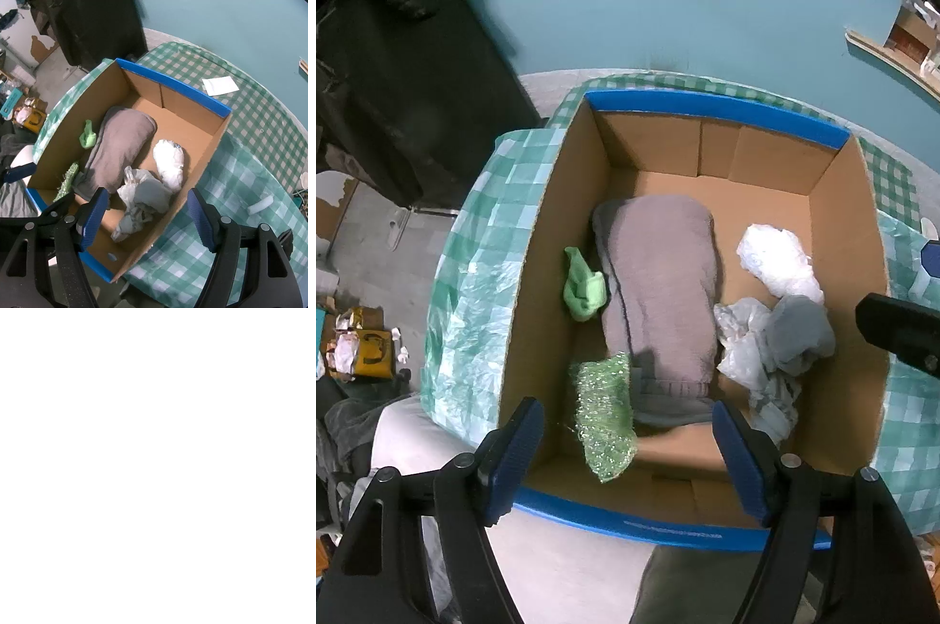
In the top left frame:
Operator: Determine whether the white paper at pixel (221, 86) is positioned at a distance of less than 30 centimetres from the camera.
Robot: No
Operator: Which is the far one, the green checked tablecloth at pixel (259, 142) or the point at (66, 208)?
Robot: green checked tablecloth at pixel (259, 142)
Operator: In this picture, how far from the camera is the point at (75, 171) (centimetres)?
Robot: 21.4
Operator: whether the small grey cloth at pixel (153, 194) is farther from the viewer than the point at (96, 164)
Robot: No
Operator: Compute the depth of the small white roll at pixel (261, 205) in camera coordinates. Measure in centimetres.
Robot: 22.9
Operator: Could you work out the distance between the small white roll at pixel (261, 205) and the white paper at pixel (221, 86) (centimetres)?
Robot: 66.3
